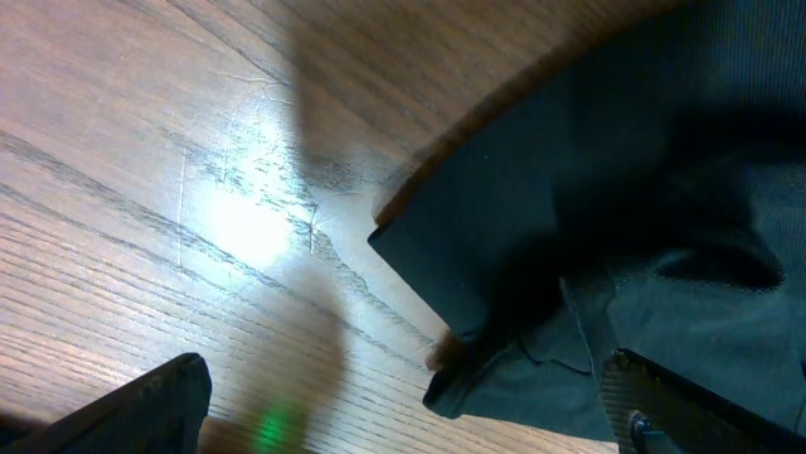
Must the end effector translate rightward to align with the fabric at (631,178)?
Yes.
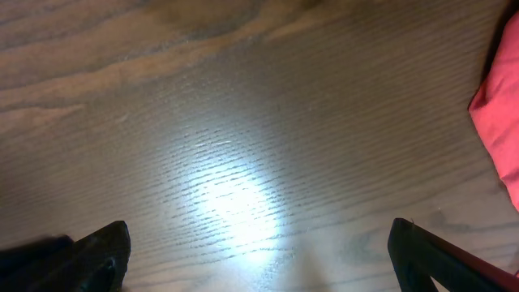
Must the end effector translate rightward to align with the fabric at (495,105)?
Yes.
